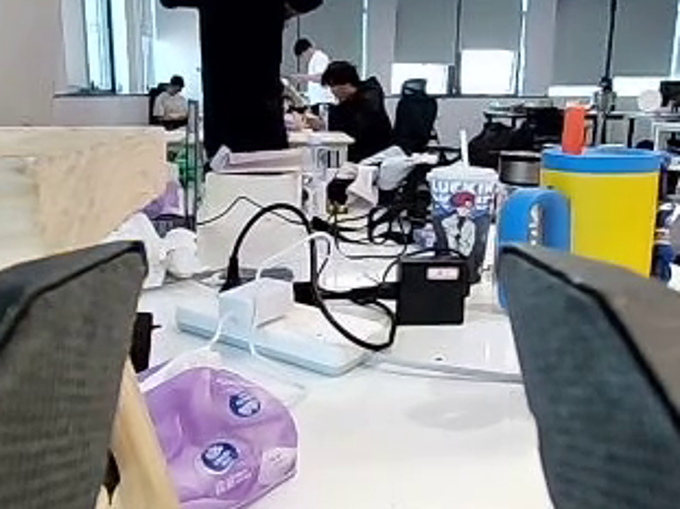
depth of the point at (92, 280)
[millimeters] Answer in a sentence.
The point at (92, 280) appears at a camera distance of 81 millimeters.

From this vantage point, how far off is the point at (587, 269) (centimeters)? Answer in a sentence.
The range from the camera to the point at (587, 269) is 8 centimeters.

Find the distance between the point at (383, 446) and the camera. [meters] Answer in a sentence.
The depth of the point at (383, 446) is 0.49 meters.

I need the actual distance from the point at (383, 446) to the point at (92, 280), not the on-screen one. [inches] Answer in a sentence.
A string stretched from the point at (383, 446) to the point at (92, 280) would measure 17 inches.

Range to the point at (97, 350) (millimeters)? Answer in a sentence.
The range from the camera to the point at (97, 350) is 84 millimeters.

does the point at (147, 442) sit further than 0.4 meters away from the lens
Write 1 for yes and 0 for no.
0

